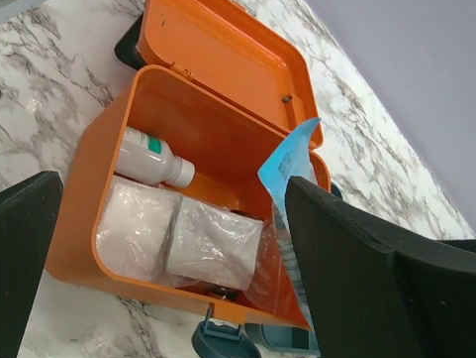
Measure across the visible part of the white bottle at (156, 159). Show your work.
True span ≈ 4.2 cm
Edge pixels: (147, 183), (163, 142)
Apparent span = √((163 − 147)² + (183 − 142)²) = 44 px
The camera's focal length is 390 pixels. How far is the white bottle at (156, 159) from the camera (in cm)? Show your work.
Distance from the camera = focal length × true span ÷ apparent span = 390 × 4.2 ÷ 44 = 37.2 cm
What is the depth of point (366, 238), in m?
0.085
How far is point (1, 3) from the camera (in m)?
0.392
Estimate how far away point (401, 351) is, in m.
0.070
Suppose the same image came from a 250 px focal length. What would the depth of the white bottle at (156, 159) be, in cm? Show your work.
Distance from the camera = focal length × true span ÷ apparent span = 250 × 4.2 ÷ 44 = 23.9 cm
